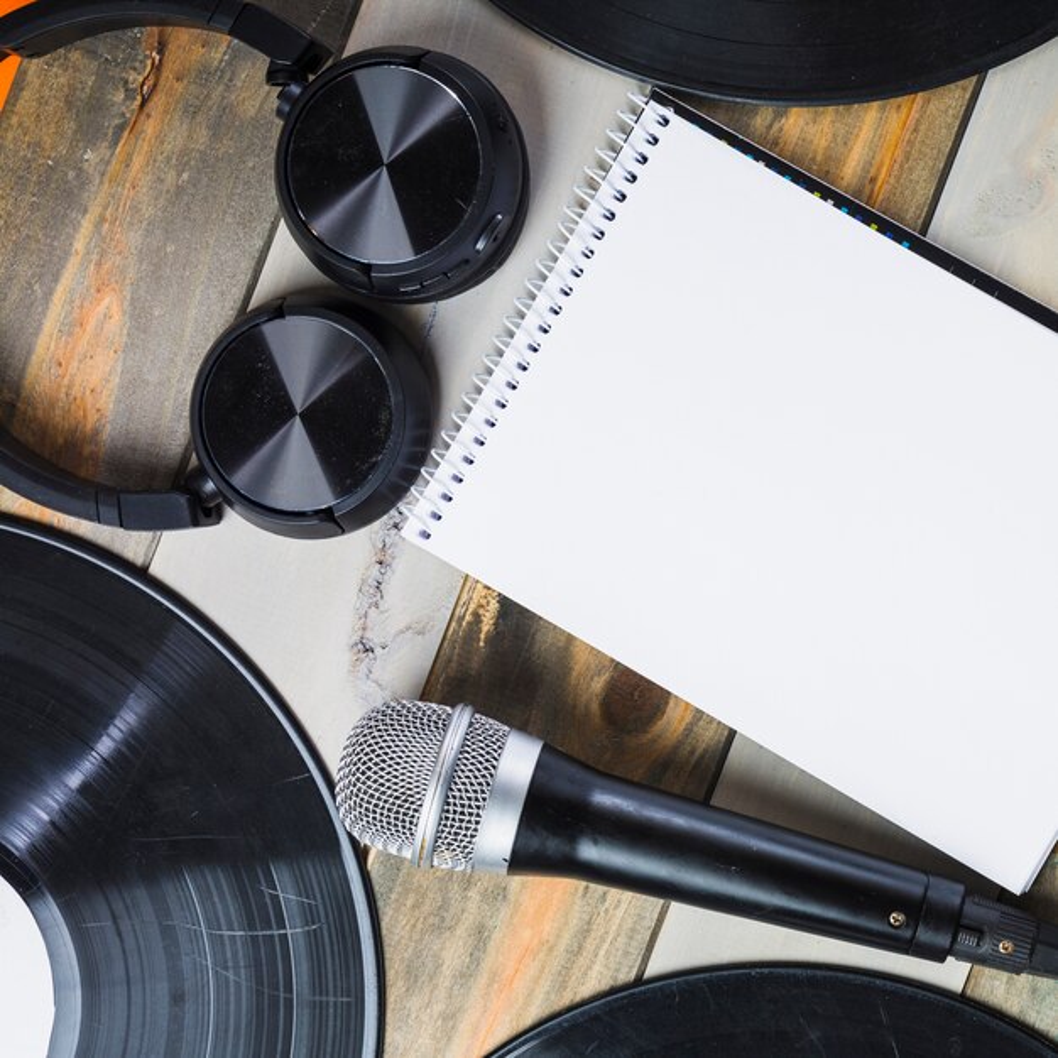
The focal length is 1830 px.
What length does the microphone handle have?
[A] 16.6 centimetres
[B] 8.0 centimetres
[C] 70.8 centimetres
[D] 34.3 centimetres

A

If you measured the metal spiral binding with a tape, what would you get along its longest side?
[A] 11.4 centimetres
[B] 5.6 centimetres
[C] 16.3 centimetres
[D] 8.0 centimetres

C

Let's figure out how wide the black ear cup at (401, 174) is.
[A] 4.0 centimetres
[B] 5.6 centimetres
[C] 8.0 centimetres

C

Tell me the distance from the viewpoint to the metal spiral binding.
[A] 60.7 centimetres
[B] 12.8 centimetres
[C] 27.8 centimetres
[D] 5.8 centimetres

A

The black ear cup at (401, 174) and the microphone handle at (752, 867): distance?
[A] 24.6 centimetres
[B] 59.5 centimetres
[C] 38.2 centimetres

A

